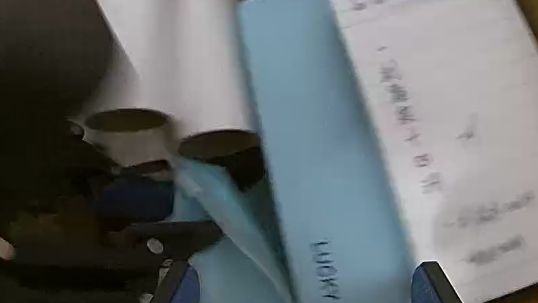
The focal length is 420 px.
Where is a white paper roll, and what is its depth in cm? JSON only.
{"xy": [215, 124], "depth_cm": 16.7}
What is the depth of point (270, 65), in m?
0.18
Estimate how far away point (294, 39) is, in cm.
18.4
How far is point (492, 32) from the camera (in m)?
0.16
